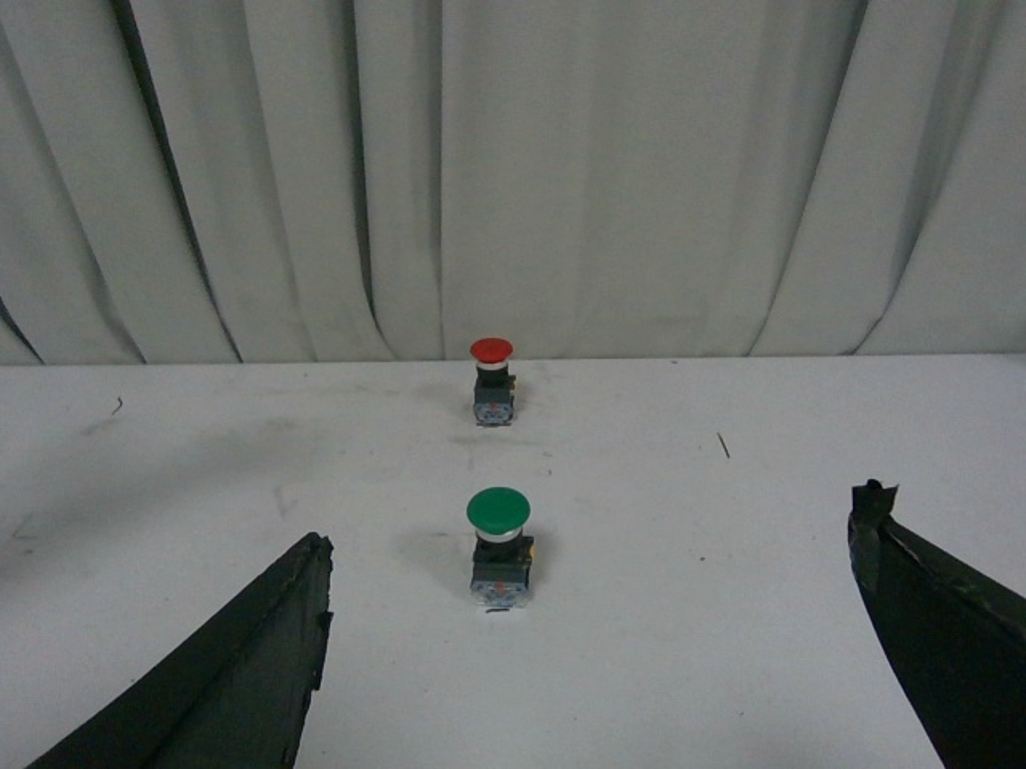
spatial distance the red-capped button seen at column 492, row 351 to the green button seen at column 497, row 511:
0.211m
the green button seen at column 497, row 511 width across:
0.038m
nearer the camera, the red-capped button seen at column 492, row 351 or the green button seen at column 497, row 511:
the green button
